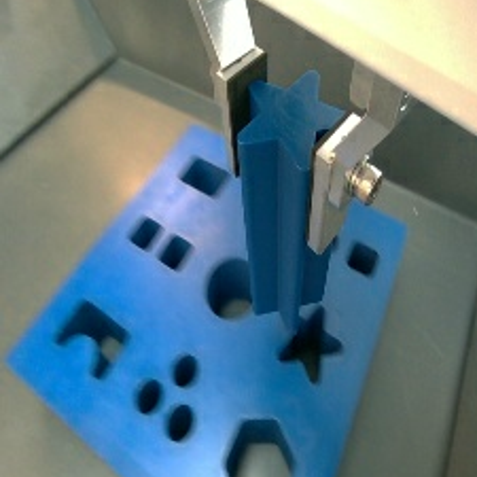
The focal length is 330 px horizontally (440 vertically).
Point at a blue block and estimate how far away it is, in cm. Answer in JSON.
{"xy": [149, 352], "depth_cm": 23.1}
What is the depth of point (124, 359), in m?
0.229
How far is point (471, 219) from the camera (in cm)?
33.7
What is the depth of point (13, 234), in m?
0.347
